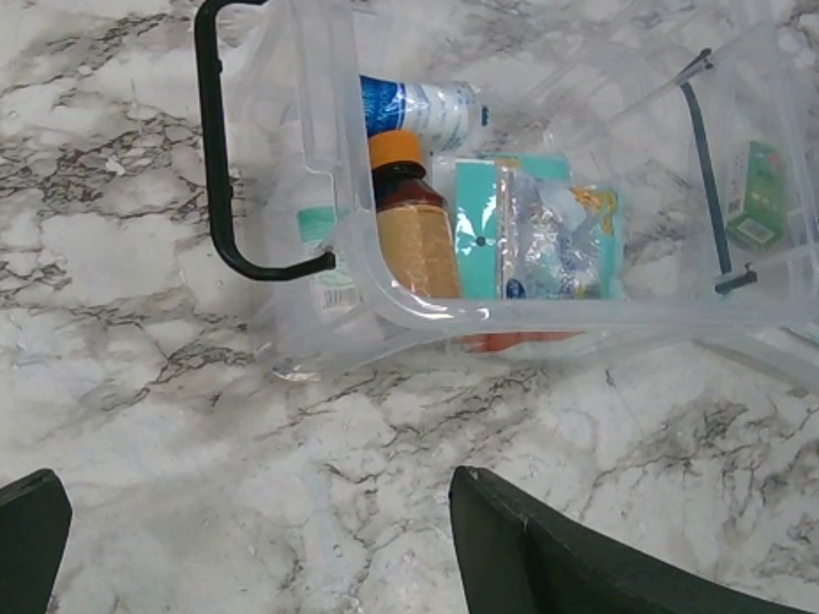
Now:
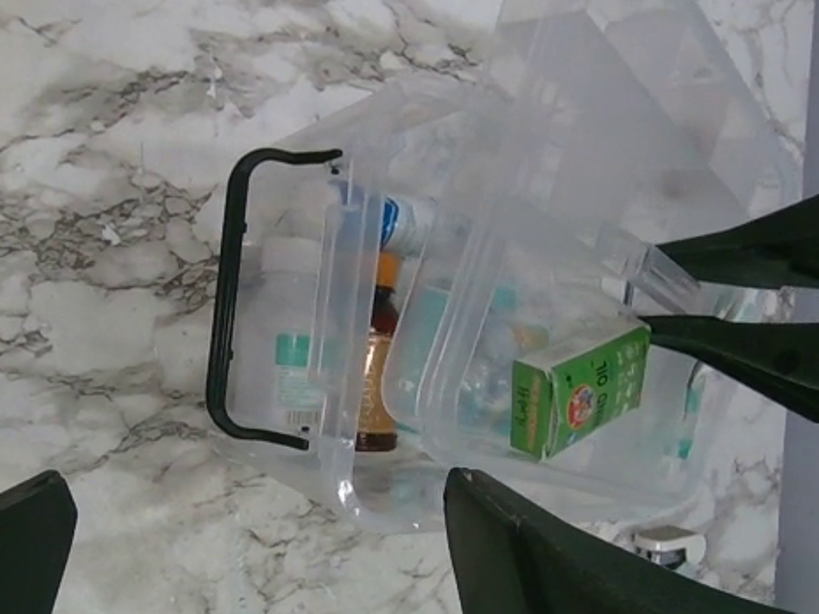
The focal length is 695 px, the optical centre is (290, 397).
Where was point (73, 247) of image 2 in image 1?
[78, 182]
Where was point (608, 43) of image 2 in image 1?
out of view
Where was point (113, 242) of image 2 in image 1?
[119, 173]
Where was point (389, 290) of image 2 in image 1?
[419, 169]
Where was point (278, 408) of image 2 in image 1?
[315, 288]
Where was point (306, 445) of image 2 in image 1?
[332, 261]
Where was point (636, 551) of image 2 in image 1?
out of view
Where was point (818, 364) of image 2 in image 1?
out of view
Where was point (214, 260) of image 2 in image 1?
hidden
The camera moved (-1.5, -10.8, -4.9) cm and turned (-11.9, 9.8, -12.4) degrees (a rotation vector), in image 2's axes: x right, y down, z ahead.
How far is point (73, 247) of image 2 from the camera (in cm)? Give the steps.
In image 1: (78, 182)
Lens distortion: small
Without the rotation = (78, 182) rotated by (11.9, -9.8, 12.4) degrees = (-11, -75)
Parallax in y = -75 − 247 = -322 px
Pixels from centre = -75 − 397 = -472 px
Depth = (focal length × move down − pixels from centre × move ahead) ÷ parallax = (695 × (-10.8) − (-472) × (-4.9)) ÷ (-322) = (-7506 − 2312.8) ÷ (-322) = -9818.8 ÷ (-322) = 30.5 cm
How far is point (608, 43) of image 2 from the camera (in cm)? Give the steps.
In image 1: out of view, so can't triangulate
Depth by eye ≈ 22.5 cm
